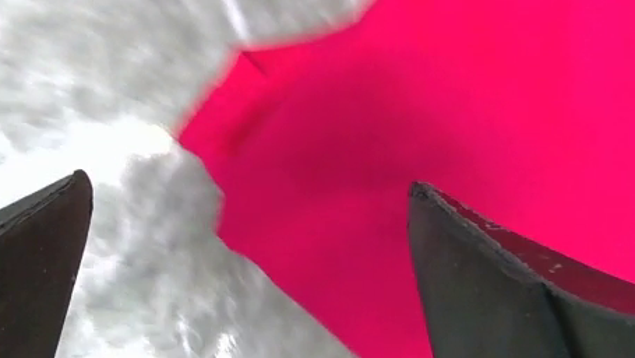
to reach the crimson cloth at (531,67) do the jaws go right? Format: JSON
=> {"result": true}
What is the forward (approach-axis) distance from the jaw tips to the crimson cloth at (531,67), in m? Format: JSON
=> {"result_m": 0.120}
